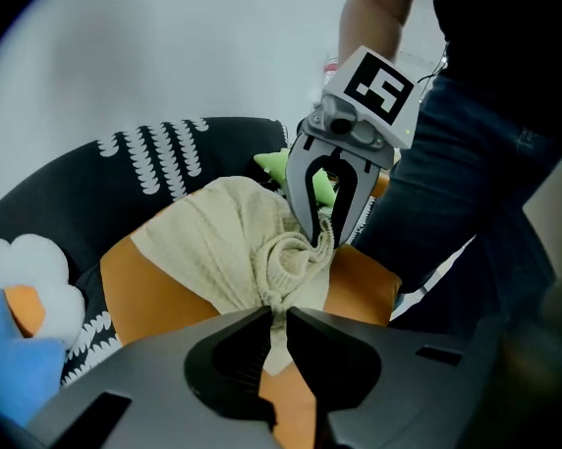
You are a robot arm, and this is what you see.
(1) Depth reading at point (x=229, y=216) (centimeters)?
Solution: I'd estimate 14.1 cm.
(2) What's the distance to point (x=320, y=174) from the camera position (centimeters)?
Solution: Roughly 54.1 cm.
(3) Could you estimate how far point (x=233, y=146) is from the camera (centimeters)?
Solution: It's about 48.7 cm away.
